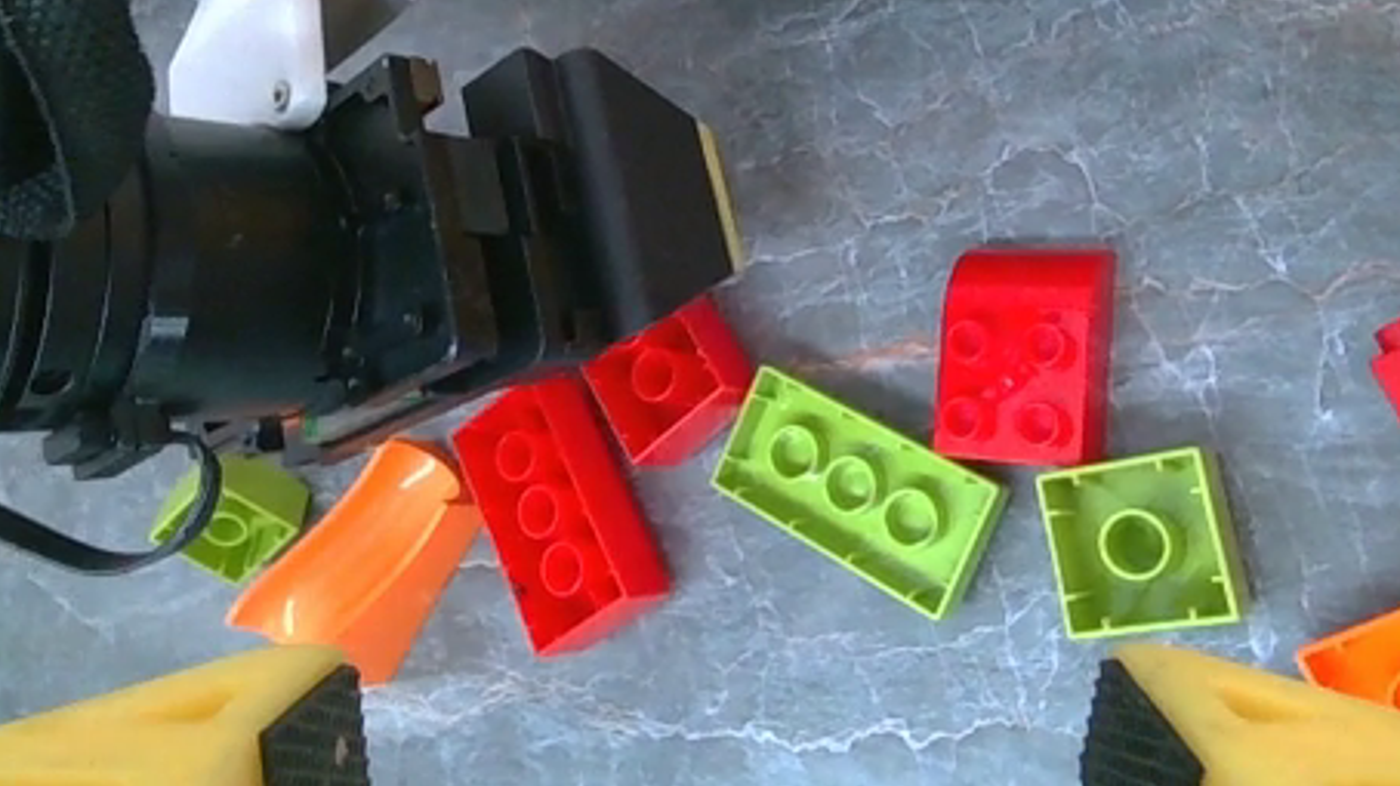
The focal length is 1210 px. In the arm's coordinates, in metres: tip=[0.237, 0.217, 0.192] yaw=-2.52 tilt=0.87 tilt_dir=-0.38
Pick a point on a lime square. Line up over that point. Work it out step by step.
Lime square: at (1139, 540)
Going straight down, the gripper lands at: (1182, 609)
Offset right in the picture ≈ -0.007 m
Offset up in the picture ≈ 0.012 m
Picture right, in the arm's axes = (cos(yaw), sin(yaw)) = (cos(-2.52), sin(-2.52)) = (-0.813, -0.582)
Picture up, in the arm's axes = (-sin(yaw), cos(yaw)) = (0.582, -0.813)
Move = offset right * picture right + offset up * picture up = -0.007 * (-0.813, -0.582) + 0.012 * (0.582, -0.813) = (0.013, -0.006) m
Target = tip + move = (0.237, 0.217) + (0.013, -0.006) = (0.250, 0.211) m
Length of the move = sqrt(0.013^2 + (-0.006)^2) = 0.014 m
Lined up before moving (within 0.02 m)? 0.014 < 0.02, so yes
